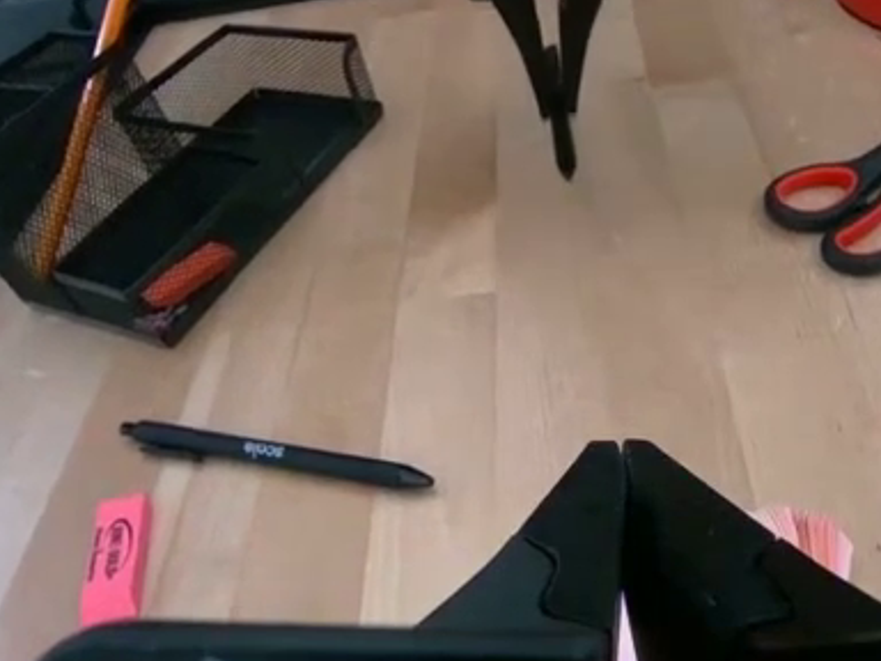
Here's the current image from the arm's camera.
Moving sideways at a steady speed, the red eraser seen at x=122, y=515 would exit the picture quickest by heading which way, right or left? left
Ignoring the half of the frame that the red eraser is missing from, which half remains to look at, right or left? left
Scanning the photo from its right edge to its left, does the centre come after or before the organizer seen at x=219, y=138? before
